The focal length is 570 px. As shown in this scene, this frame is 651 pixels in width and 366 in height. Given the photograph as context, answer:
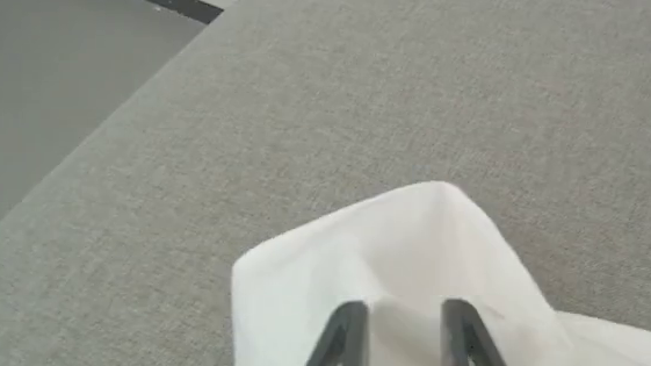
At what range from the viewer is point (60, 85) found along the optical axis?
865mm

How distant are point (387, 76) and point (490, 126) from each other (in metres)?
0.060

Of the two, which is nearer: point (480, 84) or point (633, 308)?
point (633, 308)

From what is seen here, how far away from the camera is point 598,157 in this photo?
0.241 meters

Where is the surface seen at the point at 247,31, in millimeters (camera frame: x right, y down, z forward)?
(-40, -79, 320)

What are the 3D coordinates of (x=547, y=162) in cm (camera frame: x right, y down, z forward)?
(9.7, -1.0, 24.3)

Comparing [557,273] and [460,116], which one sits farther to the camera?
[460,116]

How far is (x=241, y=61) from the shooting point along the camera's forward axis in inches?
12.10

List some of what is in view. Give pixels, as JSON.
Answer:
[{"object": "cuff", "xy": [384, 238]}]

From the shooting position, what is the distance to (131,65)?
2.793ft

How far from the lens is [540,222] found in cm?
22.1

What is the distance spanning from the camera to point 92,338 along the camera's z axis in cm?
21.4

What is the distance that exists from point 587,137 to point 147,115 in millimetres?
204

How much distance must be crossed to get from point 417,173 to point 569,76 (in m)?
0.103

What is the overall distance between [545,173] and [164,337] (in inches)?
6.48

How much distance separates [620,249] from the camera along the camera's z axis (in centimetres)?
20.7

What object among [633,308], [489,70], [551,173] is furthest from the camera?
[489,70]

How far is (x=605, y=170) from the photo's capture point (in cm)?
23.6
